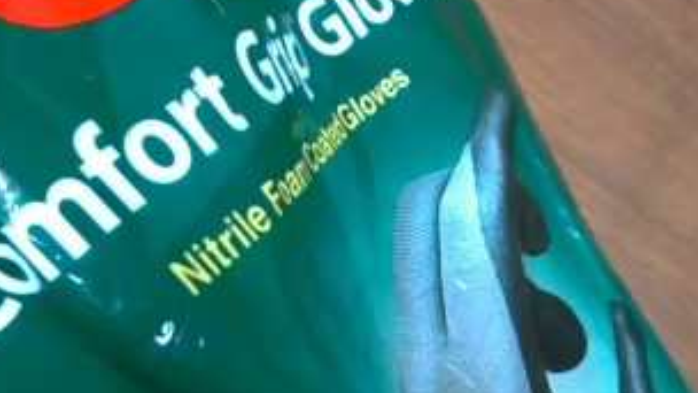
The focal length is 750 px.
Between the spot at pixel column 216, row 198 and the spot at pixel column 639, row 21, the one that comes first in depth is the spot at pixel column 216, row 198.
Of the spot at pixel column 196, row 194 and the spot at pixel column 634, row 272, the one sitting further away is the spot at pixel column 634, row 272.
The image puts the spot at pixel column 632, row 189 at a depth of 33 cm.
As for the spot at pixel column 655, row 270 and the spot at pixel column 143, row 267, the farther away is the spot at pixel column 655, row 270.
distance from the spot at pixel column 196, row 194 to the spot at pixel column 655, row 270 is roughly 29 cm
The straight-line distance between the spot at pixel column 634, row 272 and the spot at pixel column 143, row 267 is 28 cm.
